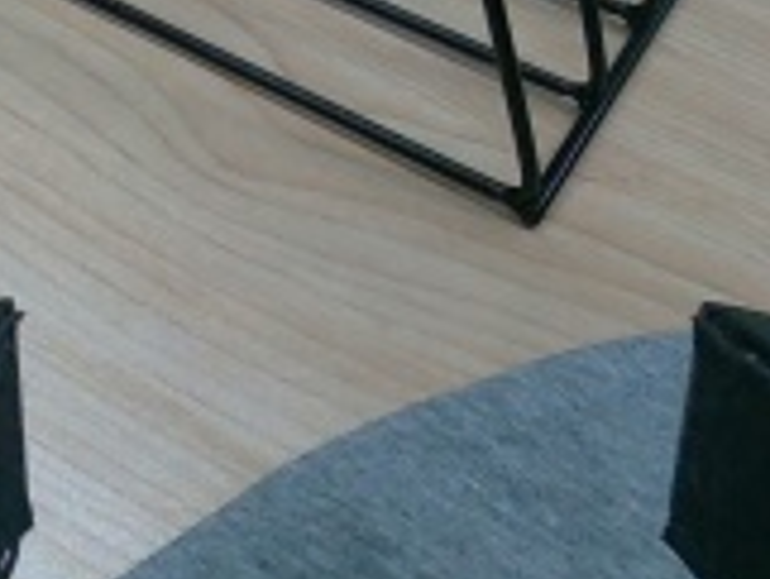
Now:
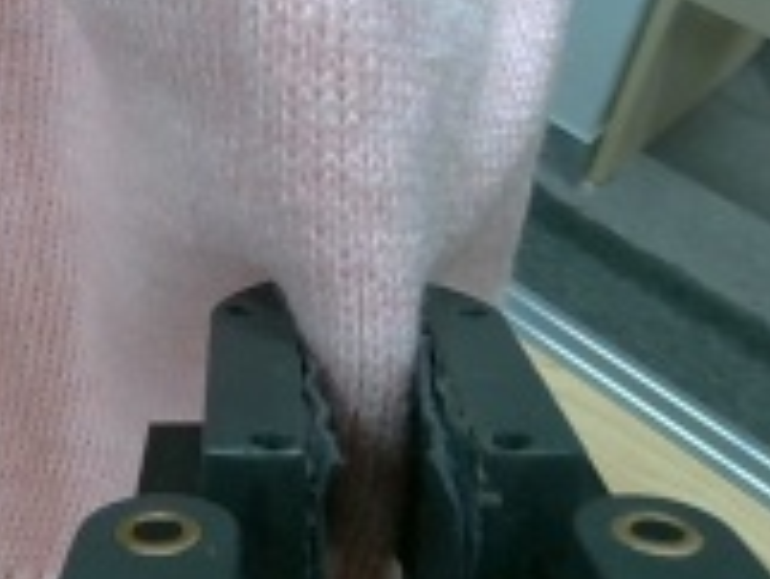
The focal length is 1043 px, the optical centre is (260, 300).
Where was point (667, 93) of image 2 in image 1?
out of view
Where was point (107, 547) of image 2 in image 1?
on the gripper
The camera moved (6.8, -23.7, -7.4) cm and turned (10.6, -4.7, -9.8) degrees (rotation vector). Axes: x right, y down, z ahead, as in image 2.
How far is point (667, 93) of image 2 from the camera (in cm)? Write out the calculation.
In image 1: out of view, so can't triangulate
Depth by eye: about 156.0 cm
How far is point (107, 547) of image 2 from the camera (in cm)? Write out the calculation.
In image 1: it moves with the camera, so can't triangulate
Depth by eye: about 6.7 cm
